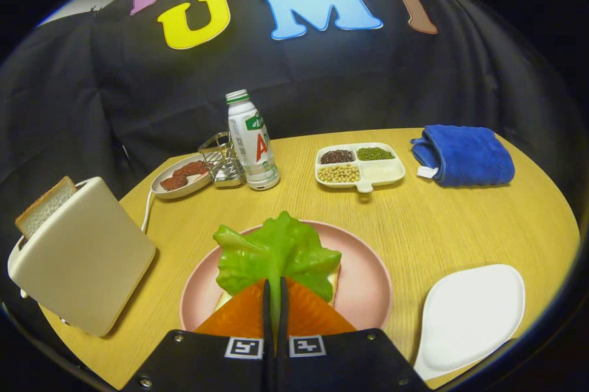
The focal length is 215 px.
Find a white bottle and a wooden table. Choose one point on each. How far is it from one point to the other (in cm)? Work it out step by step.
White bottle: at (252, 142), depth ≈ 34.8 cm
Wooden table: at (442, 226), depth ≈ 22.1 cm
Offset across the image ≈ 30.2 cm
Depth offset = 34.8 − 22.1 = 12.7 cm
Straight-line distance = √(offset across the image² + depth offset²) = √(30.2² + 12.7²) = 32.8 cm
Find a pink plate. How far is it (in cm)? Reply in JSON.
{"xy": [366, 280], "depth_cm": 18.5}
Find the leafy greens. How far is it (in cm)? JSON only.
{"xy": [274, 252], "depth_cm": 16.0}
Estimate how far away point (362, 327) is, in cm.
14.3
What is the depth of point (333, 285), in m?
0.181
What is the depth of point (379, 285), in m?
0.168
